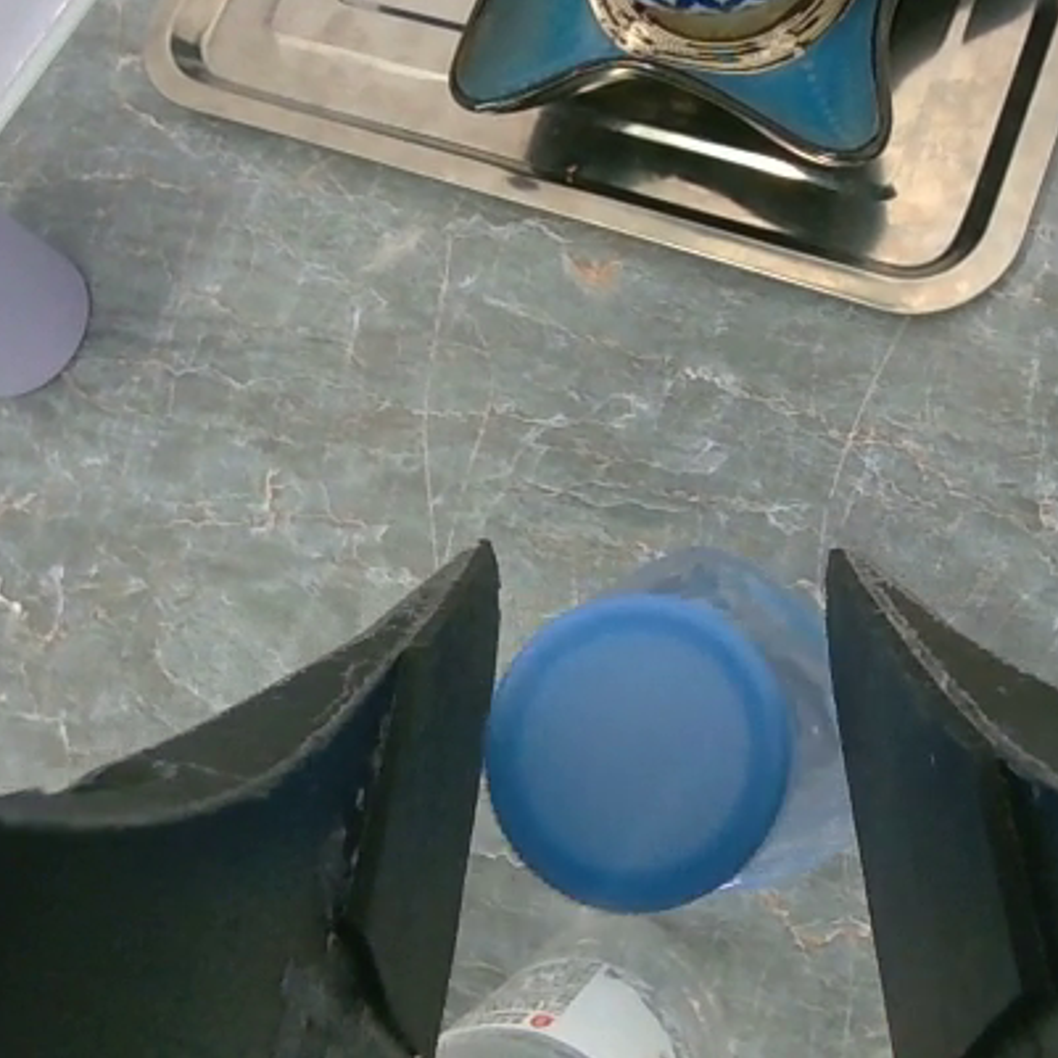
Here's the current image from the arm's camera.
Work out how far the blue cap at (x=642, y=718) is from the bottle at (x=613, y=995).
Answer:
16.3 centimeters
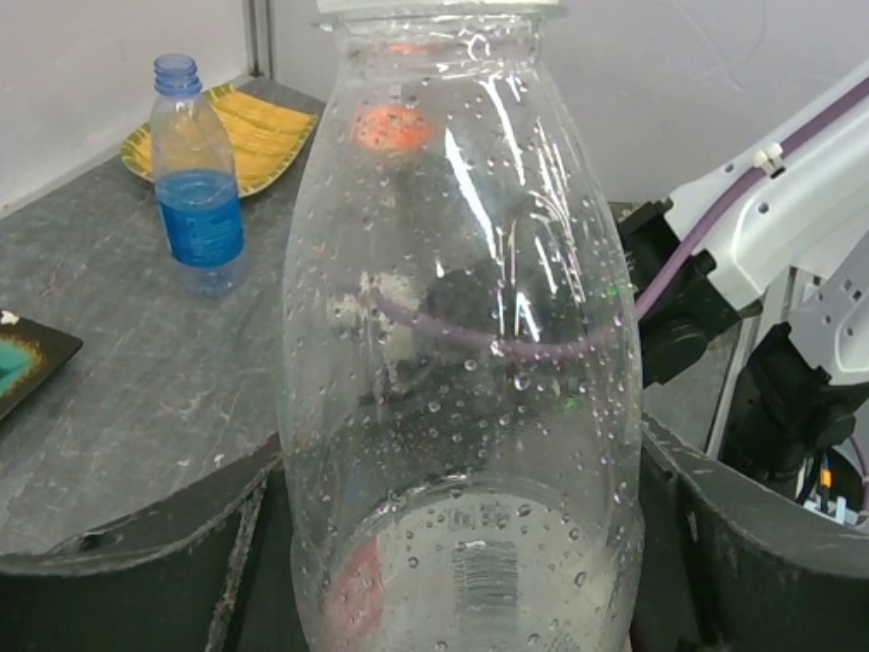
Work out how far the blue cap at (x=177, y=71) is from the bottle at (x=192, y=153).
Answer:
6.3 centimeters
